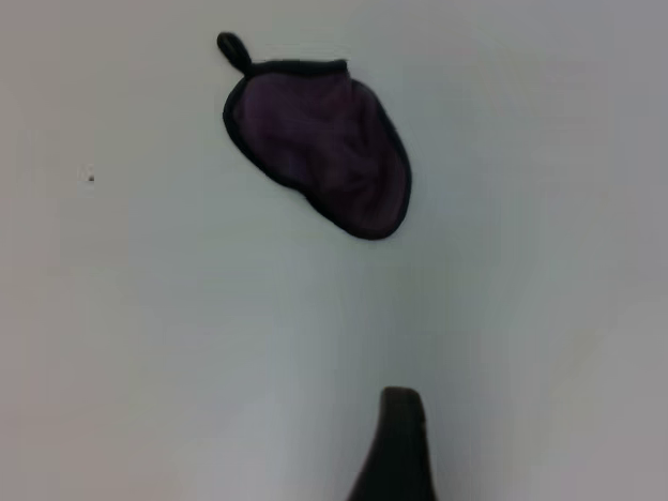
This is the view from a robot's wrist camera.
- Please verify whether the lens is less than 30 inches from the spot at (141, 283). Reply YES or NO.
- YES
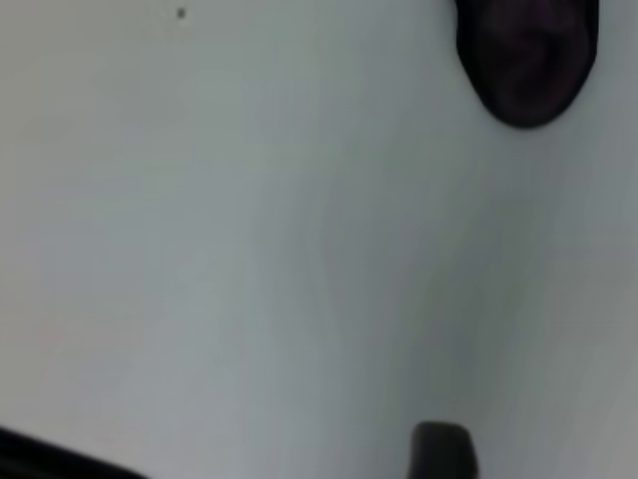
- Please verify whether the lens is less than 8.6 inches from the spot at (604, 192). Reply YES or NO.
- NO
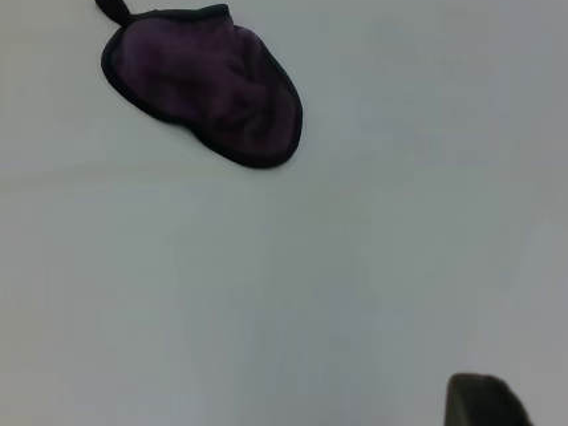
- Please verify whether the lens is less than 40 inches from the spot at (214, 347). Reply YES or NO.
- YES
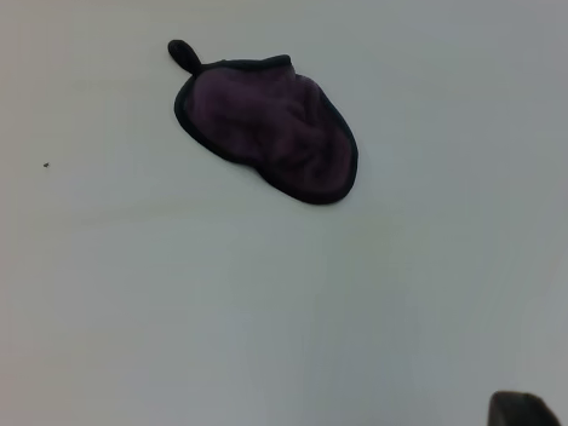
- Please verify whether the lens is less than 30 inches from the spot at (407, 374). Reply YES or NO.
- YES
